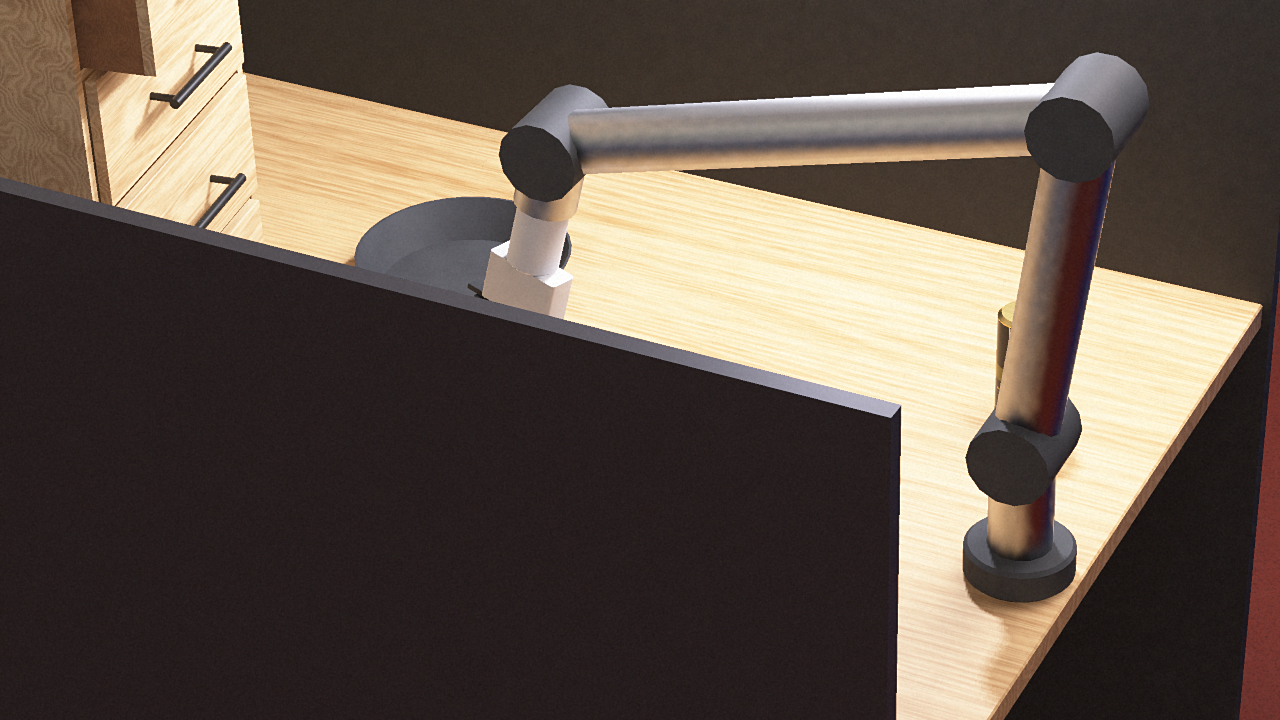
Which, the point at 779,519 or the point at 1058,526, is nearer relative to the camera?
the point at 779,519

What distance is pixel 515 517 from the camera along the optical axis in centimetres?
271.5

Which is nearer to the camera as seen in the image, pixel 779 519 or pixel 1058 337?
pixel 779 519

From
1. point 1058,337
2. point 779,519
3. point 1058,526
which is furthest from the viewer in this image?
point 1058,526

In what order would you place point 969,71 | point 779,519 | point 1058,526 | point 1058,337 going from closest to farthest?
point 779,519, point 1058,337, point 1058,526, point 969,71

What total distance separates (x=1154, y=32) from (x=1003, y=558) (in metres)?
0.654

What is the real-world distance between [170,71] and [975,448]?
0.883m

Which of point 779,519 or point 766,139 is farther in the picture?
point 766,139

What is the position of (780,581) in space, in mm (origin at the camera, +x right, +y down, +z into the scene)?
(113, 179, 2611)

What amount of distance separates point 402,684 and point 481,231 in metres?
0.894

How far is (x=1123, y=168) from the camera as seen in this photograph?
350.6 cm

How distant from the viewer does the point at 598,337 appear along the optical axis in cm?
258.1

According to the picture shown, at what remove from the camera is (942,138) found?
9.437 ft

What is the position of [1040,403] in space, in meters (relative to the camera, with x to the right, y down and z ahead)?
(0.368, 0.040, 2.973)

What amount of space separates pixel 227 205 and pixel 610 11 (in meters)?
0.571

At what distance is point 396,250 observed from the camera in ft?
11.929

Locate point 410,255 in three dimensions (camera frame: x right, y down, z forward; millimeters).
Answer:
(-258, -118, 3644)

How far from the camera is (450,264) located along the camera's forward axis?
11.892 feet

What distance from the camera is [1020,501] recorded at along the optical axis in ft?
9.904

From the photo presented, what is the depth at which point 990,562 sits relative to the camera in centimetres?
307.4

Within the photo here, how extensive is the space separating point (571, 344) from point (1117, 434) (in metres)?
0.908

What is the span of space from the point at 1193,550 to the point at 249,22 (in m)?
1.313

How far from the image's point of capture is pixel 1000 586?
3069 millimetres
